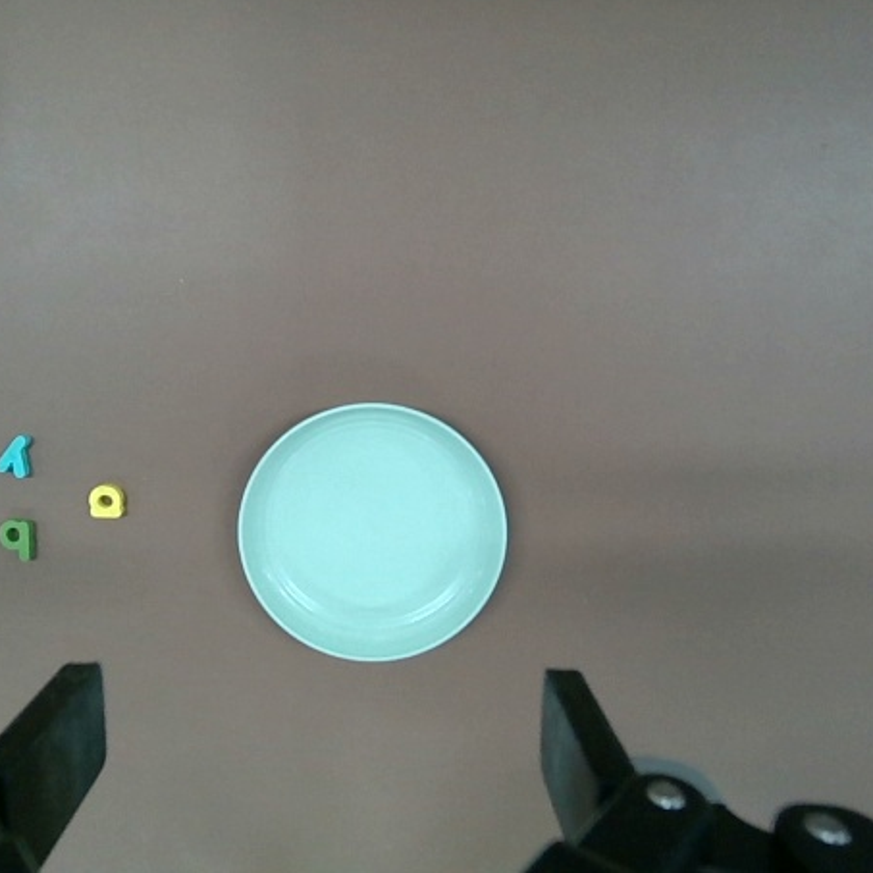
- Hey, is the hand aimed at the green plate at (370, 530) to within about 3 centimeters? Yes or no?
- No.
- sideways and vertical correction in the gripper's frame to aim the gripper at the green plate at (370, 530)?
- Right: 0.9 centimeters, down: 7.7 centimeters.
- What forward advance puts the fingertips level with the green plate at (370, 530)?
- 40.2 centimeters.
